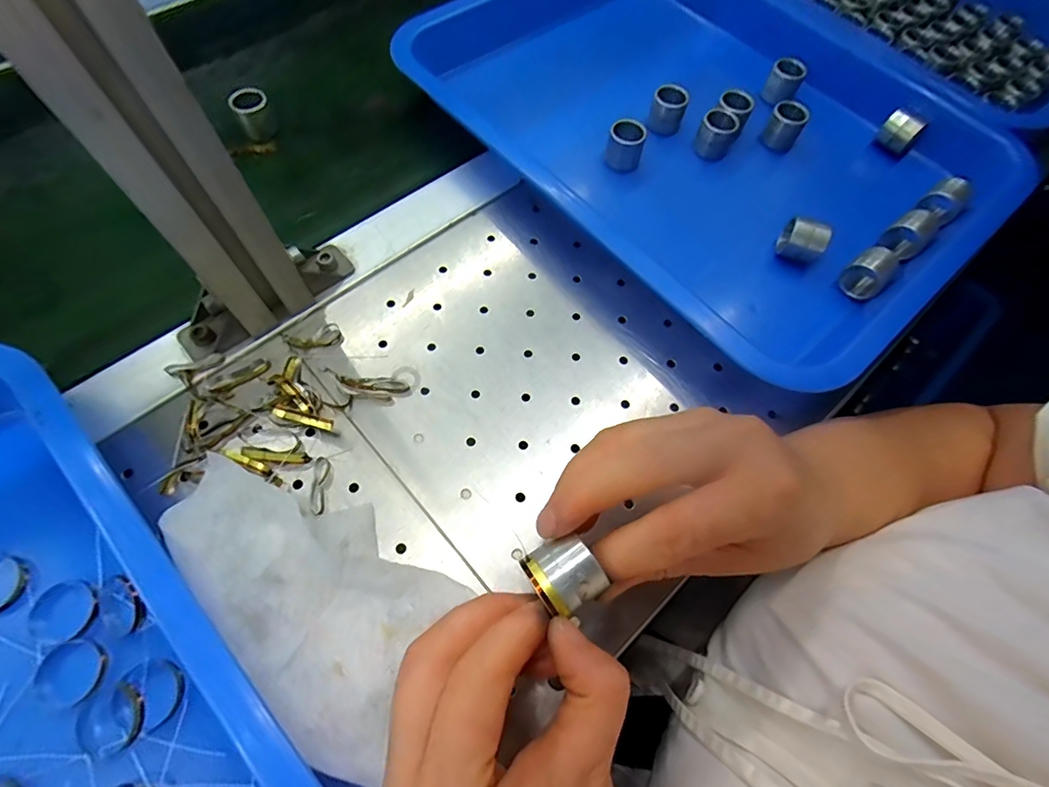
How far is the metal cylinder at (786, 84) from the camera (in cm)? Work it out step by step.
Edges: (795, 58), (772, 105)
True span ≈ 4.2 cm
Span in the image = √((795 - 772)² + (105 - 58)²) = 52 px
Focal length ≈ 490 px
Distance = focal length · true span / span in the image = 490 · 4.2 / 52 = 39.6 cm
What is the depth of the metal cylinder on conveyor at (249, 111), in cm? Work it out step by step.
Edges: (239, 88), (271, 139)
True span ≈ 4.3 cm
Span in the image = √((271 - 239)² + (139 - 88)²) = 60 px
Distance = focal length · true span / span in the image = 490 · 4.3 / 60 = 35.1 cm
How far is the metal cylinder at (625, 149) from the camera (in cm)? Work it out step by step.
Edges: (632, 119), (616, 172)
True span ≈ 3.9 cm
Span in the image = √((632 - 616)² + (172 - 119)²) = 55 px
Distance = focal length · true span / span in the image = 490 · 3.9 / 55 = 34.7 cm
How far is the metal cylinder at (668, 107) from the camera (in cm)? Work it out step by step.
Edges: (676, 84), (657, 135)
True span ≈ 4.0 cm
Span in the image = √((676 - 657)² + (135 - 84)²) = 54 px
Distance = focal length · true span / span in the image = 490 · 4.0 / 54 = 36.3 cm
